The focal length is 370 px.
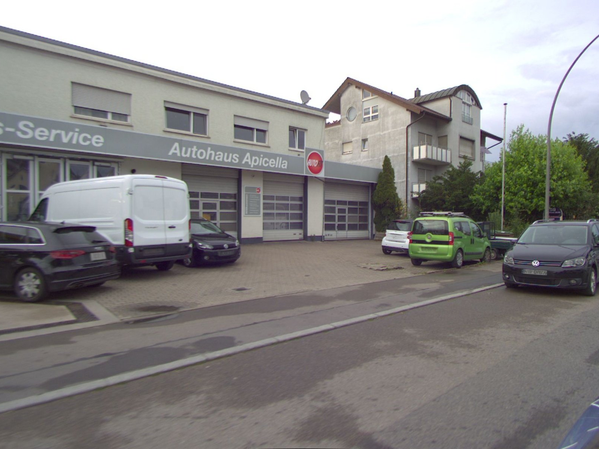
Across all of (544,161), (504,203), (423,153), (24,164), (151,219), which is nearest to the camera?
(151,219)

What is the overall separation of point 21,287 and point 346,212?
18096mm

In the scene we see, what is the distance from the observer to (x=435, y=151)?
90.7 ft

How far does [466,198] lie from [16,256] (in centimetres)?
2458

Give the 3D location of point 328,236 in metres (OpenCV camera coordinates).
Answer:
(1.74, 0.68, 22.10)

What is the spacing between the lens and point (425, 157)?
89.2 feet

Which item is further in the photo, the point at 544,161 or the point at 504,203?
the point at 504,203

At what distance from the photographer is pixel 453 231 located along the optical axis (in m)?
12.0

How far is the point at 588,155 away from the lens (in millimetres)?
25033

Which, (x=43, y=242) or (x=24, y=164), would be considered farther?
(x=24, y=164)

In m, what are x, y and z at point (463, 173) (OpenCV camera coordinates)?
(11.72, -3.50, 26.27)

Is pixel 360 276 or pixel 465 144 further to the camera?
pixel 465 144

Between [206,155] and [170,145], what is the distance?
1559 millimetres

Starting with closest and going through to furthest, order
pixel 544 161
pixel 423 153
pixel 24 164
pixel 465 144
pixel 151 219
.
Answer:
pixel 151 219 → pixel 24 164 → pixel 544 161 → pixel 423 153 → pixel 465 144

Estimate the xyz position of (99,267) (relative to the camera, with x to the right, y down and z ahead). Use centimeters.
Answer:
(-392, 82, 735)

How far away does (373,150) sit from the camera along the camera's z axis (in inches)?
1207

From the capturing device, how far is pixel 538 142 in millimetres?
22497

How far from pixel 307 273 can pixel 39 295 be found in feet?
20.4

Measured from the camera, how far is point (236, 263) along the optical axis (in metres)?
12.3

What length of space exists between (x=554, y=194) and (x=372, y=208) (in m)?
10.2

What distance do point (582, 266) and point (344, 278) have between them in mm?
5180

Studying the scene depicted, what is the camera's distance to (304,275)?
10.1 meters

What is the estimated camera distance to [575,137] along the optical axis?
2543cm
